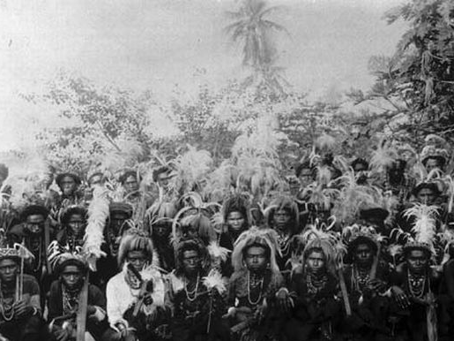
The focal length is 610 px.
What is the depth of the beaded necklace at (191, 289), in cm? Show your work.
Edge pixels: (197, 272), (192, 301)
Actual size ≈ 27.8 cm
Size in pixels = √((197 - 192)² + (301 - 272)²) = 29 px
Distance = focal length × actual size / size in pixels = 610 × 27.8 / 29 = 584.8 cm
